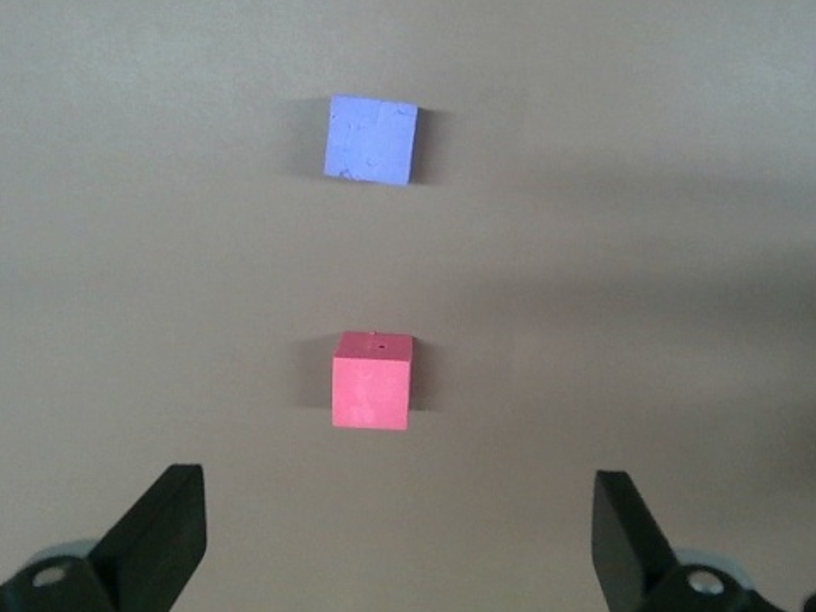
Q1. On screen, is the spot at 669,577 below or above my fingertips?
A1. below

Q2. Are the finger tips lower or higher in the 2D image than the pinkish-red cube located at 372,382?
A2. lower

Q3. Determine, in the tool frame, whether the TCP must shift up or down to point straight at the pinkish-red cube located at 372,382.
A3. down

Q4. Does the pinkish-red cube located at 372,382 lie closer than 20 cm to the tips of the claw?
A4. no

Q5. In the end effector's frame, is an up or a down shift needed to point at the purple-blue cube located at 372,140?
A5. up

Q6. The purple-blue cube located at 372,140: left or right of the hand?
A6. left

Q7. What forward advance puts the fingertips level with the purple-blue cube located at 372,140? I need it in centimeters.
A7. 32.4 cm

